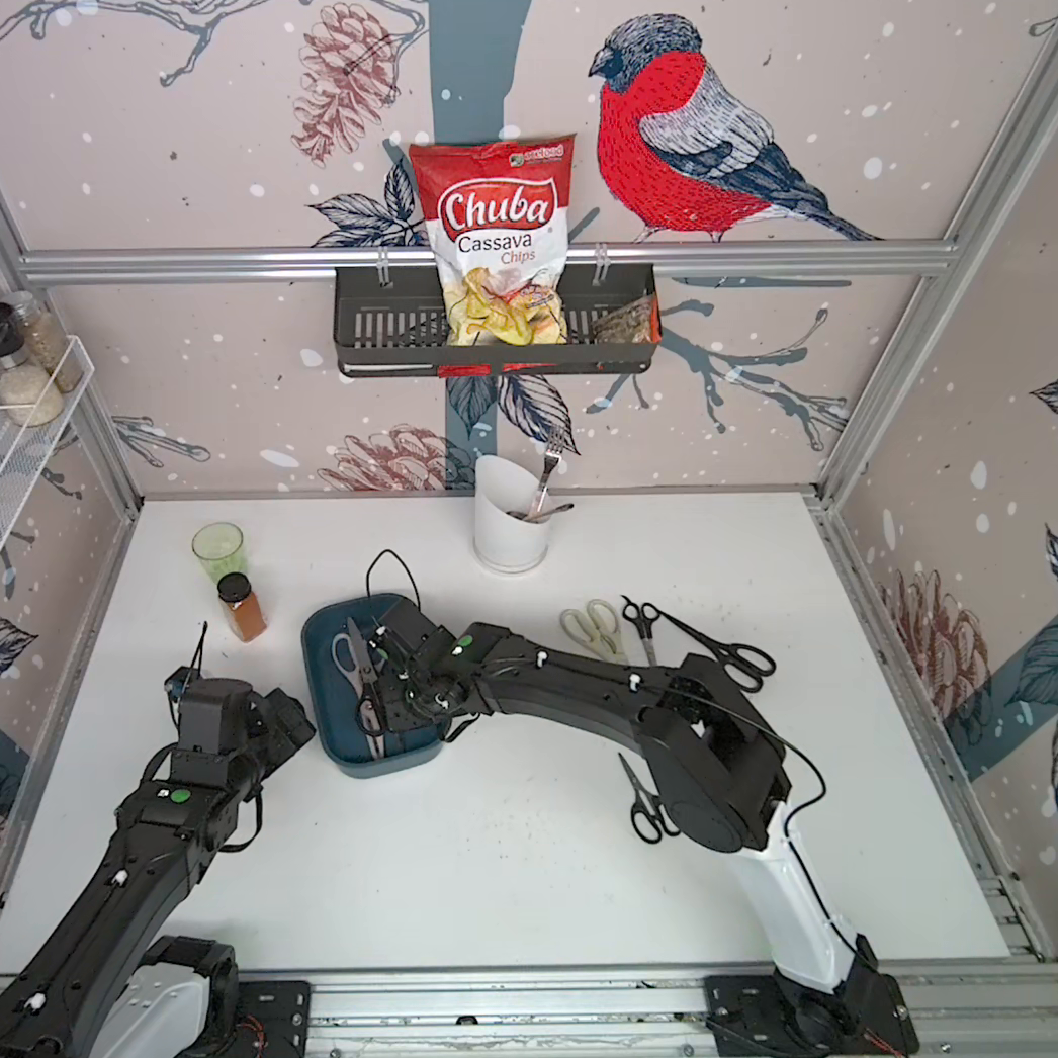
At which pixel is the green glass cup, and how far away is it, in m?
(219, 546), 1.115 m
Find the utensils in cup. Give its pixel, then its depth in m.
(553, 438), 1.218 m
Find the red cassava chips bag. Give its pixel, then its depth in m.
(498, 237), 0.835 m
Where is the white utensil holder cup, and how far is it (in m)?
(511, 534), 1.060 m
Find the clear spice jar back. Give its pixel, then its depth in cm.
(42, 340), 86.0 cm
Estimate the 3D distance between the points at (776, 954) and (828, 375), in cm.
85.0
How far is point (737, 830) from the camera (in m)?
0.539
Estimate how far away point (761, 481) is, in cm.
126.7
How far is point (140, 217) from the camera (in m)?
0.923
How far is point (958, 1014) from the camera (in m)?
0.763
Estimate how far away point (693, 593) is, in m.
1.094
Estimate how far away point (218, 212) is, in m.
0.927
